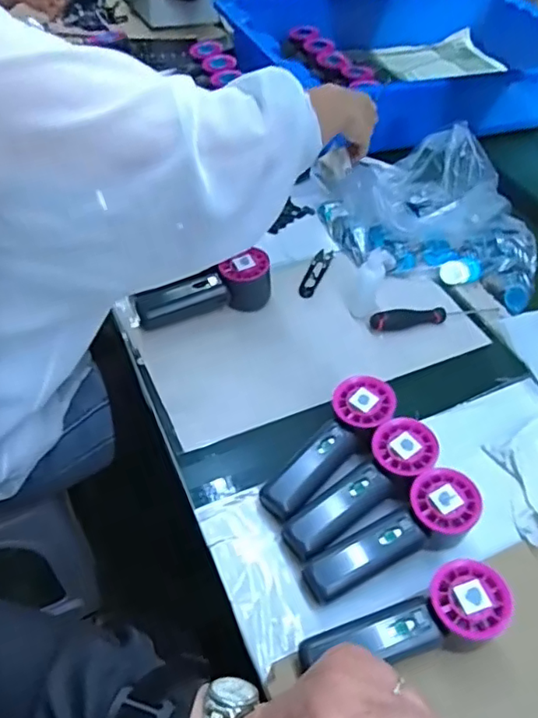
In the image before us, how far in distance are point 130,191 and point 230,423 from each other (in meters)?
0.231

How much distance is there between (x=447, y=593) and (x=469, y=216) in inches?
20.64

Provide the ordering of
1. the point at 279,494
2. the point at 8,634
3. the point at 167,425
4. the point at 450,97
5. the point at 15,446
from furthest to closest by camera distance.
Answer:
the point at 450,97, the point at 15,446, the point at 167,425, the point at 279,494, the point at 8,634

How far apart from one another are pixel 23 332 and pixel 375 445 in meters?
0.363

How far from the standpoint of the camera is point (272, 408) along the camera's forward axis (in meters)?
0.574

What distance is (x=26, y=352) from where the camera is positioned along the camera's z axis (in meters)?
0.582

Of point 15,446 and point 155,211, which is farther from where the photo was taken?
point 15,446

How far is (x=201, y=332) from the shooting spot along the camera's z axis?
2.093 ft

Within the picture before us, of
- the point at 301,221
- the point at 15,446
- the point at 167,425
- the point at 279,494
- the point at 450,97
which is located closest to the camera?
the point at 279,494

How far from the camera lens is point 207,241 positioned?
1.780 feet

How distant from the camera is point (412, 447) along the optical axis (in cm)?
48.5

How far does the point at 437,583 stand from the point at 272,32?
3.268ft

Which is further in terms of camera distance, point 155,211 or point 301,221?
point 301,221

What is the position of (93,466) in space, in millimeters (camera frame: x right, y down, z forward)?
(-235, 145, 740)

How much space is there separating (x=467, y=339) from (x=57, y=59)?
1.613ft

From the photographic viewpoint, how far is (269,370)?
1.994 ft

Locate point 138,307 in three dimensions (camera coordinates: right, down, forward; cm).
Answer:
(-14.5, -5.5, 62.7)

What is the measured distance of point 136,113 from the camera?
46.8 centimetres

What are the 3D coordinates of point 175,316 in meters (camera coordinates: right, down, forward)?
(-0.105, -0.046, 0.639)

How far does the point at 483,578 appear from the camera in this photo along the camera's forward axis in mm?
409

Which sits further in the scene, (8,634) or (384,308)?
(384,308)

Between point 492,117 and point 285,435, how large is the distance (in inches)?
30.65

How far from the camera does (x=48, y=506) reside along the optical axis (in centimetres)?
81.6
